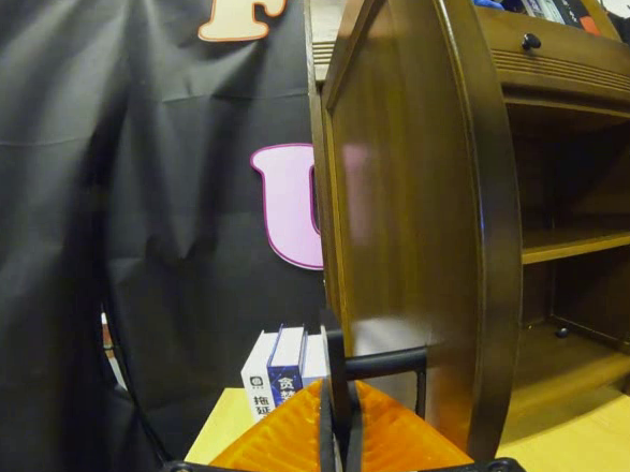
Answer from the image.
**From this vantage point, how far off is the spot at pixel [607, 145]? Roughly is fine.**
42 cm from the camera.

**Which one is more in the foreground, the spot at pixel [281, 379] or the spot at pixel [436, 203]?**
Going with the spot at pixel [436, 203].

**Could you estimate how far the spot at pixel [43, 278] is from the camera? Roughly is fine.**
Close to 39 cm.

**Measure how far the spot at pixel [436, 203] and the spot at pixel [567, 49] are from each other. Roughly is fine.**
That's roughly 42 cm.

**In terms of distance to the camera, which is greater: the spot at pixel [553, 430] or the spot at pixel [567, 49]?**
The more distant is the spot at pixel [553, 430].

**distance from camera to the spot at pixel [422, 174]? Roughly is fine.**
Its depth is about 13 cm.

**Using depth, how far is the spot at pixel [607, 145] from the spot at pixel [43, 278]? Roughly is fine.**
They're about 95 cm apart.

